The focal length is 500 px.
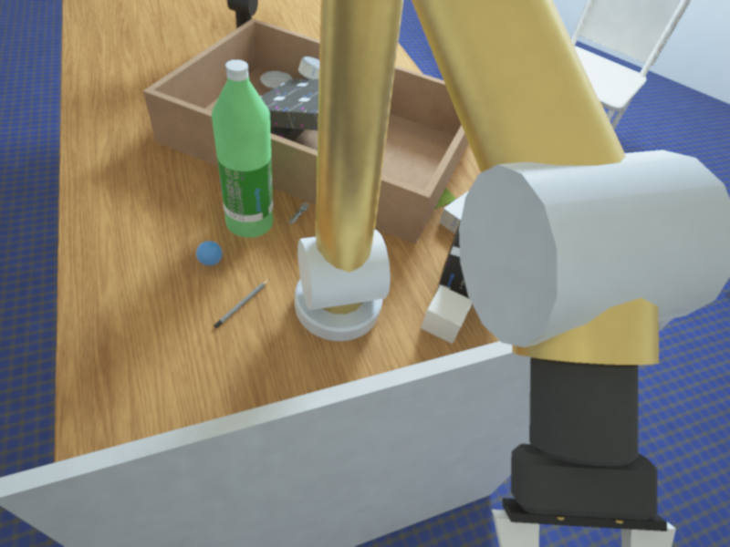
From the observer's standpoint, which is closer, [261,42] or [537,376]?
[537,376]

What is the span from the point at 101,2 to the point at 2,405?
4.069ft

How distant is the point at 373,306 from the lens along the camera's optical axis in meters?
0.812

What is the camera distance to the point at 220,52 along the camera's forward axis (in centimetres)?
113.4

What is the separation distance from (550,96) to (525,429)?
0.883 meters

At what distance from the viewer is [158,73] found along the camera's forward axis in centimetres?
123.7

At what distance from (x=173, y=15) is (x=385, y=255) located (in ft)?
3.813

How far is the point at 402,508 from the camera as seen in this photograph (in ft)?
3.993

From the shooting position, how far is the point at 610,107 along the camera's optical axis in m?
2.238

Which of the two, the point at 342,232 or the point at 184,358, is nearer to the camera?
the point at 342,232

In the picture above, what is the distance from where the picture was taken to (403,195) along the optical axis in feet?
2.924

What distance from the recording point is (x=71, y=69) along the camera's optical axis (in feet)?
3.948

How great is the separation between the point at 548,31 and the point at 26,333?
6.240ft

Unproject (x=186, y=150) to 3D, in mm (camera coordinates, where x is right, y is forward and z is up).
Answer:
(-374, 1046, 257)

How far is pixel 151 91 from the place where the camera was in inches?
38.48

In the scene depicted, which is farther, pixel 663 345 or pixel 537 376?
pixel 663 345

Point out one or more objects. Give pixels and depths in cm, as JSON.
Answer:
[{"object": "bowl", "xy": [274, 78], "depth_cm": 126.5}, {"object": "pen", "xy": [240, 304], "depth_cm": 81.7}, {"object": "block", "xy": [446, 314], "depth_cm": 79.3}, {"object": "ball", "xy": [209, 252], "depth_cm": 84.0}]

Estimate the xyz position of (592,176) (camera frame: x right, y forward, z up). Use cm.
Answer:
(12.6, 27.5, 5.4)
